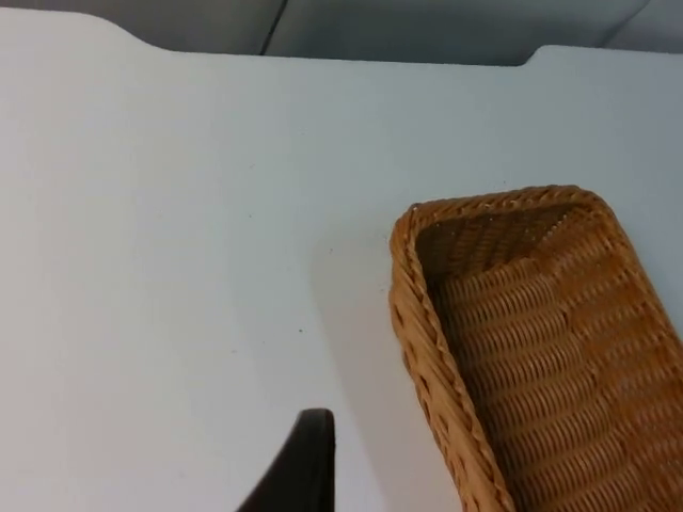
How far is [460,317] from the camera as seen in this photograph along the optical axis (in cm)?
45.3

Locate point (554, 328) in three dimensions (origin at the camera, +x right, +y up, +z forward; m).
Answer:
(0.153, -0.044, 0.482)

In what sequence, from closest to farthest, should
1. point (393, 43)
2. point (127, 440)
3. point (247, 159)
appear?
1. point (127, 440)
2. point (247, 159)
3. point (393, 43)

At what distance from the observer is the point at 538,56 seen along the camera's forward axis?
2.176ft

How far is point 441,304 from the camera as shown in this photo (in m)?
0.452

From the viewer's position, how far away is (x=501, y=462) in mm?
414

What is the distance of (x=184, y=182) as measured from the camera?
42.2 cm

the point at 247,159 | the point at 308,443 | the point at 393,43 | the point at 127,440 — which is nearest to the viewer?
the point at 308,443

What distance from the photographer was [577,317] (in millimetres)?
489

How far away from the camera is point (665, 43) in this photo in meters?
0.795

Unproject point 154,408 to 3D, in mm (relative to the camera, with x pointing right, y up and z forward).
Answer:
(-102, -75, 352)

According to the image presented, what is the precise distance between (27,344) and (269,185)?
18.4 centimetres

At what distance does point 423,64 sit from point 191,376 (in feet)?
1.169

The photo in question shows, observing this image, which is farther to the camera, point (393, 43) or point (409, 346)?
point (393, 43)

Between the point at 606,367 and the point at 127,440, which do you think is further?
the point at 606,367

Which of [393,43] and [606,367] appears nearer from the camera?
[606,367]

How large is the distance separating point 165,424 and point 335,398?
0.102 metres

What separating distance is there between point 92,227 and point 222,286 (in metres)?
0.082

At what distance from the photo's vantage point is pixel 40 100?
1.332 feet

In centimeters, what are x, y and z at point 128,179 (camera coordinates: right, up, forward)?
(-13.4, 5.4, 40.7)

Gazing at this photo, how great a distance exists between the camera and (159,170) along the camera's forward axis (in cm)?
41.9

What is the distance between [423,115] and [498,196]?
0.143 m

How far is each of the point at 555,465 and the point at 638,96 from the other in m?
0.457
